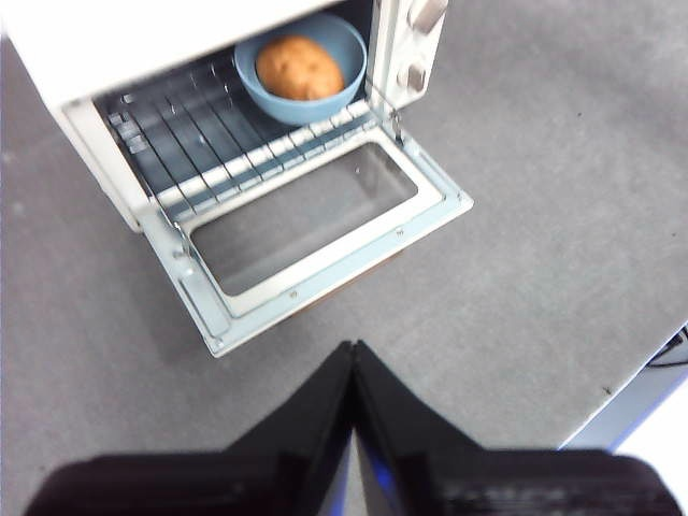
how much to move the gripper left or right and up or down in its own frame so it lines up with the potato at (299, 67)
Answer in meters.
Left: 0.051 metres, up: 0.079 metres.
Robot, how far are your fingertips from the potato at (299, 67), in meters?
About 0.400 metres.
